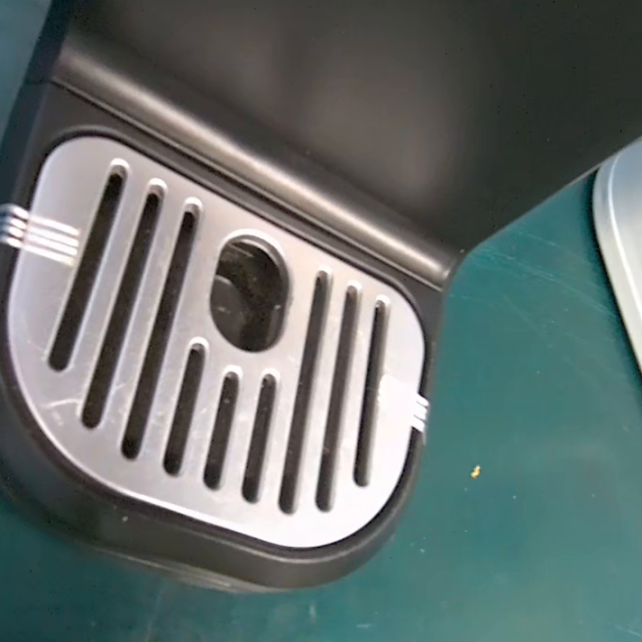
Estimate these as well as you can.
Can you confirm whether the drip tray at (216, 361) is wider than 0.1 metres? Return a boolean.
false
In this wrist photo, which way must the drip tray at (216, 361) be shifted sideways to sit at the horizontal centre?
right
